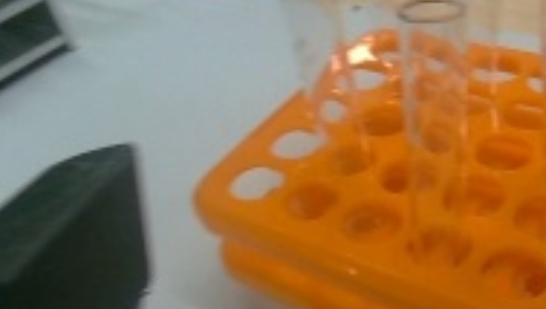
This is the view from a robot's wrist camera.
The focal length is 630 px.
The camera depth at pixel (50,44) is 42.1 centimeters.
The depth gap between pixel (368,206) and the farther pixel (255,166) is 2.9 centimeters.
The camera is separated from pixel (518,160) by 19.3 centimeters.
Seen from the camera, pixel (4,168) lies at a depth of 33.9 centimeters.
Between pixel (232,24) and pixel (304,41), the greater distance from the camera belongs to pixel (232,24).
Pixel (50,44) lies at a distance from pixel (4,168) of about 11.3 centimeters.
